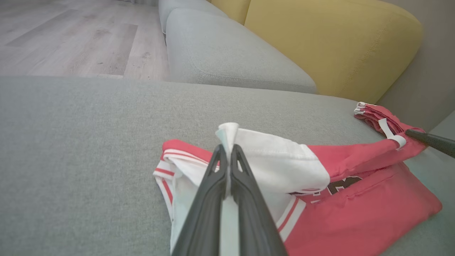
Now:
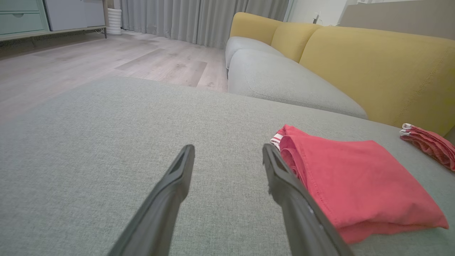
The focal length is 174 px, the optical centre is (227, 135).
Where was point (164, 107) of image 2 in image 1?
[62, 138]
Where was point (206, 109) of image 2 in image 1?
[134, 127]
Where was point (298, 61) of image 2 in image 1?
[243, 23]
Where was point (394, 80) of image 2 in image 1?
[341, 47]
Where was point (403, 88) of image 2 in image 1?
[349, 57]
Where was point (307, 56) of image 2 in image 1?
[252, 17]
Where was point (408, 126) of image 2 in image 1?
[363, 104]
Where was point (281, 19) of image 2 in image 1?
out of view
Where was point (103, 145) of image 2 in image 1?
out of view
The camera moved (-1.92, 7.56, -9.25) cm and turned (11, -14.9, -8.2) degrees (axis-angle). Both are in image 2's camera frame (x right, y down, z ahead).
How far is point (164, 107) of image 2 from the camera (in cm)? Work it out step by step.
Match in image 1: (62, 138)
Lens distortion: too large to triangulate
Estimated depth ≈ 32.9 cm
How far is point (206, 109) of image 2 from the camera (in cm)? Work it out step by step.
Match in image 1: (134, 127)
Lens distortion: small
Corrected for the turn = (134, 127) rotated by (-11, 14.9, 8.2) degrees = (185, 151)
Parallax in y = 151 − 109 = 42 px
Pixels from centre = 151 − 135 = 16 px
Depth = (focal length × move down − pixels from centre × move ahead) / parallax = (174 × 7.56 − 16 × (-9.25)) / 42 = (1315.44 − (-148)) / 42 = 1463.44 / 42 = 34.8 cm
